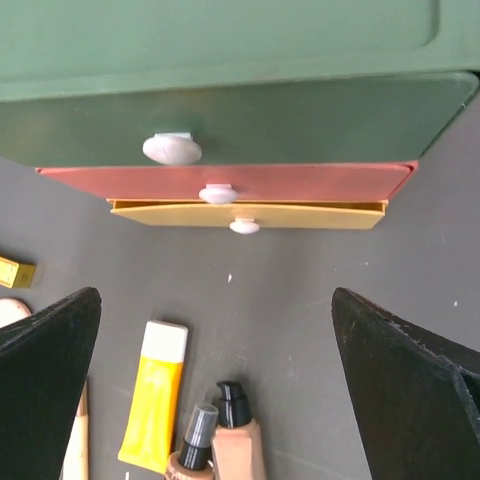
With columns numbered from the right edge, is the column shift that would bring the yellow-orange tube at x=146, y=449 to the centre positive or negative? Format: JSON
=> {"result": "negative"}
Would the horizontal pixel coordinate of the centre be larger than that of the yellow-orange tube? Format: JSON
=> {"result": "yes"}
